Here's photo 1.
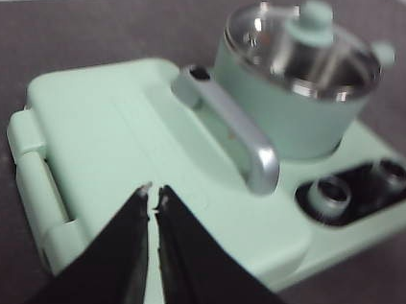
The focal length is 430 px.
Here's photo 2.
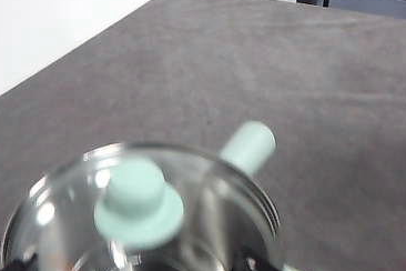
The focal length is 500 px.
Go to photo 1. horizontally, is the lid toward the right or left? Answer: Right
